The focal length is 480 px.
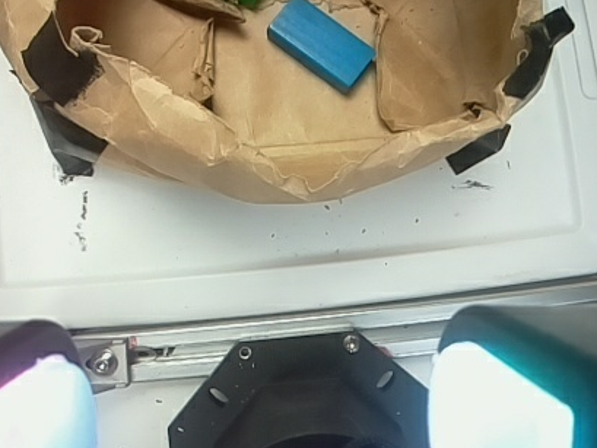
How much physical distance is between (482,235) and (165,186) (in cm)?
19.5

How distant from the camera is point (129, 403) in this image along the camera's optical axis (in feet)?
0.93

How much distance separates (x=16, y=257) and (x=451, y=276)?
0.870ft

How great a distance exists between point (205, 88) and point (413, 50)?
5.20 inches

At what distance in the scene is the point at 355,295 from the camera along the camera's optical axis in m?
0.30

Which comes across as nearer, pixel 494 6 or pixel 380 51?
pixel 494 6

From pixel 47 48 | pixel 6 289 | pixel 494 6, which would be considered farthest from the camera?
pixel 6 289

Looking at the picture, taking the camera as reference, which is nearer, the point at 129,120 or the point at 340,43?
the point at 129,120

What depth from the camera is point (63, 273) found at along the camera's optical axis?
0.925 ft

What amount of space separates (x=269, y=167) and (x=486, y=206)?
7.32 inches

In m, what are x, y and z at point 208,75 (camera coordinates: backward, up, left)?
(-0.278, 0.088, 0.053)

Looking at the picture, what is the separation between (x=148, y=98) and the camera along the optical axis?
16.7 centimetres

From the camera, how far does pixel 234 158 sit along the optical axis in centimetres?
16.6

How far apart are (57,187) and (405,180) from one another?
21.4 cm

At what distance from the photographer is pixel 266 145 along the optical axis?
29.2 cm

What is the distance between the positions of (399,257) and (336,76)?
11.5cm

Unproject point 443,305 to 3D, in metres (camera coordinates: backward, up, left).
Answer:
(-0.300, -0.049, -0.086)

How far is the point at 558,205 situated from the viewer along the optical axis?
1.012 ft

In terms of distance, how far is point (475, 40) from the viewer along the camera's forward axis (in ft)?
0.97

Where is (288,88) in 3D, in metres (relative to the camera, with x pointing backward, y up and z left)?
(-0.295, 0.084, 0.006)

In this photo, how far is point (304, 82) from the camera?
0.30 meters

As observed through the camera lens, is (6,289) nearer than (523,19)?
No

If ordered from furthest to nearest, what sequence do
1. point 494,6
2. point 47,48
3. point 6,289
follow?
1. point 6,289
2. point 494,6
3. point 47,48
